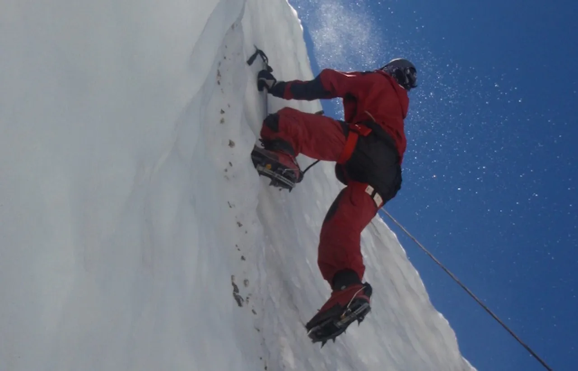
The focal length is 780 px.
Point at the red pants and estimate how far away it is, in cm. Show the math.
Pixel: (346, 203)
Edges: (299, 111), (361, 277)
Size in the image = √((361 − 299)² + (277 − 111)²) = 177 px
Real size ≈ 102.4 cm
Depth = focal length × real size / size in the image = 780 × 102.4 / 177 = 451.3 cm
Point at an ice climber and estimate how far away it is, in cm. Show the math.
Pixel: (355, 169)
Edges: (332, 338), (344, 72)
Size in the image = √((344 − 332)² + (338 − 72)²) = 266 px
Real size ≈ 155.7 cm
Depth = focal length × real size / size in the image = 780 × 155.7 / 266 = 456.6 cm
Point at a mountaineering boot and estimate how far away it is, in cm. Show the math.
Pixel: (340, 308)
Edges: (314, 342), (361, 281)
Size in the image = √((361 − 314)² + (342 − 281)²) = 77 px
Real size ≈ 39.0 cm
Depth = focal length × real size / size in the image = 780 × 39.0 / 77 = 395.1 cm
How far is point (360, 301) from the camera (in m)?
3.946
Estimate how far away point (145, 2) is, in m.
3.102
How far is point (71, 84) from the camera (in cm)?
277.2
